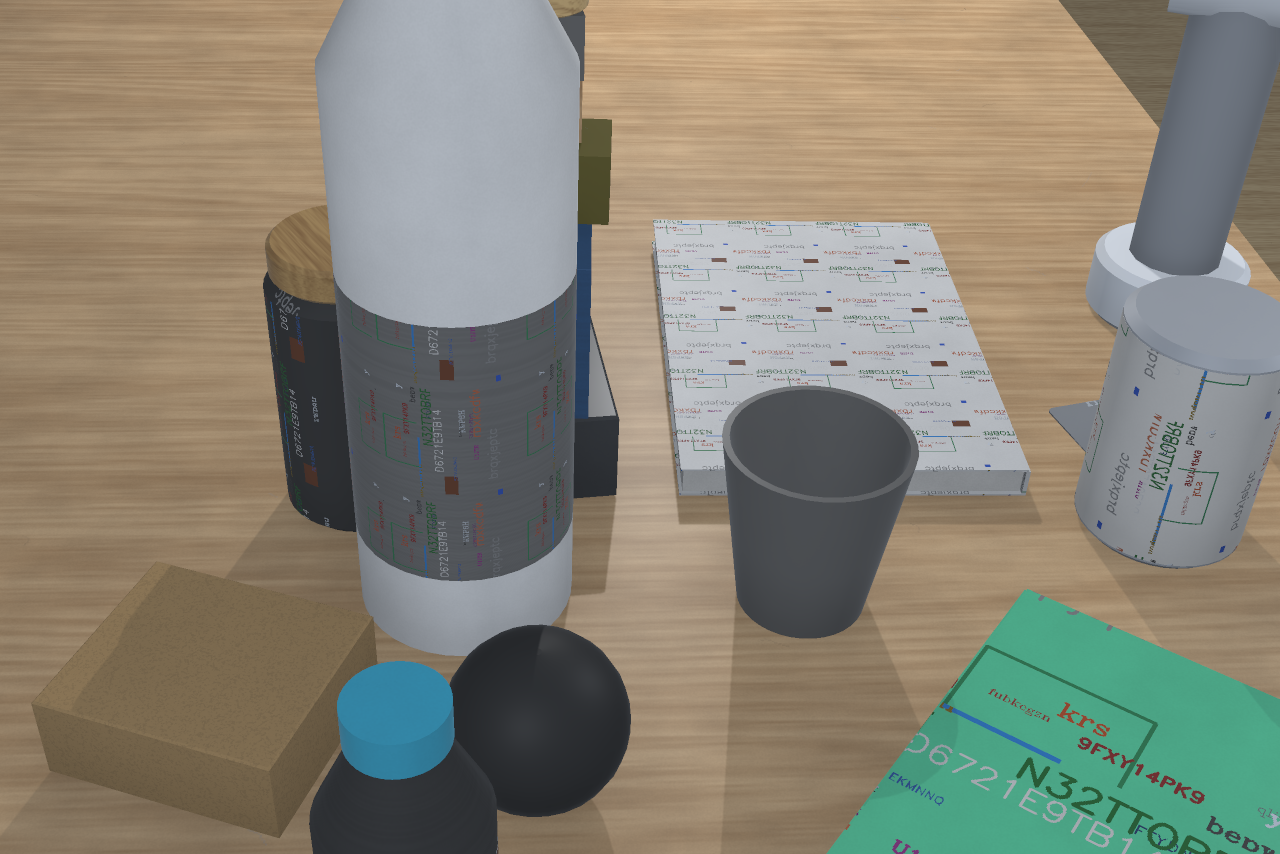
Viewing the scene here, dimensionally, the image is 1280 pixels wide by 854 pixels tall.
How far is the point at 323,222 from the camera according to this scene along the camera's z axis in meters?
0.63

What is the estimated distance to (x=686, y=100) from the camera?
41.63 inches

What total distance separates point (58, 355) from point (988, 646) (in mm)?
481

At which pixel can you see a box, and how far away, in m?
(206, 697), 0.543 m

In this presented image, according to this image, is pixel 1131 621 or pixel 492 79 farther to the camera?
pixel 1131 621

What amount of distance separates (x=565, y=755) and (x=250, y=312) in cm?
39.2

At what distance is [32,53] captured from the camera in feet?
3.54

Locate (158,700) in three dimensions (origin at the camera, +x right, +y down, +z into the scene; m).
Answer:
(-0.169, 0.096, 0.541)

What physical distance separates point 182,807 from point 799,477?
27.8cm

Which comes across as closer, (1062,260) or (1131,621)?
(1131,621)

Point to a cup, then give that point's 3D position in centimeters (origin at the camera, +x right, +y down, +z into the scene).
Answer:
(804, 538), at (6.3, 4.3, 58.9)

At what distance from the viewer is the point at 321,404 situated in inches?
24.72

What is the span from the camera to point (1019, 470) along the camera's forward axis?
70.5cm

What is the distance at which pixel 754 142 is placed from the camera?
3.306 feet

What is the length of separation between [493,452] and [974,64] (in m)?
0.70

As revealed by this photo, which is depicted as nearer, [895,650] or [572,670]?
[572,670]

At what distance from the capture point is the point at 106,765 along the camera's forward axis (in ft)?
1.79

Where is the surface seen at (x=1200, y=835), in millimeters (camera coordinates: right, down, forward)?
(190, 138, 520)

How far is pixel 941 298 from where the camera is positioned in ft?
2.71
